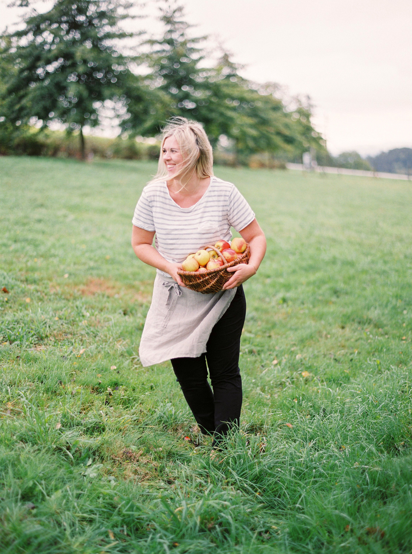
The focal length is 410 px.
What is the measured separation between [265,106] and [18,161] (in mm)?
25372

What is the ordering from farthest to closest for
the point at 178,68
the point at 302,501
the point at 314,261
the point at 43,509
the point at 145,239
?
the point at 178,68 → the point at 314,261 → the point at 145,239 → the point at 302,501 → the point at 43,509

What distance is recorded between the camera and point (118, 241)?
7.64m

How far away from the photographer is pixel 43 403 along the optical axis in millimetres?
2807

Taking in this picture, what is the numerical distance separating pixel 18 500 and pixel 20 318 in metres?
2.55

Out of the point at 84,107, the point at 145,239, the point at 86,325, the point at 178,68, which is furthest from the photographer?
the point at 178,68

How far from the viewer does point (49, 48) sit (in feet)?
61.9

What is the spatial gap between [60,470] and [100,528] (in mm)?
390

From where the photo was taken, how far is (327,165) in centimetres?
5391

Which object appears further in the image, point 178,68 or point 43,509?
point 178,68

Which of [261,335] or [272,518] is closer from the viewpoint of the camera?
[272,518]

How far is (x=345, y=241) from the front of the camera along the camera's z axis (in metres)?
9.07

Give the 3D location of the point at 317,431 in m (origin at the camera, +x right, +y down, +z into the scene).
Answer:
(0.76, 1.05, 2.76)

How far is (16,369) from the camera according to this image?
126 inches

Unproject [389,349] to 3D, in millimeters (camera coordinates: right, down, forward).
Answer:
(1915, 754, 4227)

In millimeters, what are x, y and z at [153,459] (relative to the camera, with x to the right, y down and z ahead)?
(-339, 1171, 2598)

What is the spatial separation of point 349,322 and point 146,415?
9.96ft

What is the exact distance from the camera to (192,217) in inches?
98.4

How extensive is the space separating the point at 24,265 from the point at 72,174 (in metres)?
10.1

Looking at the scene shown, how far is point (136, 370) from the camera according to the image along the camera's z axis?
11.9 feet

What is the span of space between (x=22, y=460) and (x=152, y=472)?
29.8 inches

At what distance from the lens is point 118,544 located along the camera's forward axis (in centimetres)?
181

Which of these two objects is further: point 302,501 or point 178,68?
point 178,68
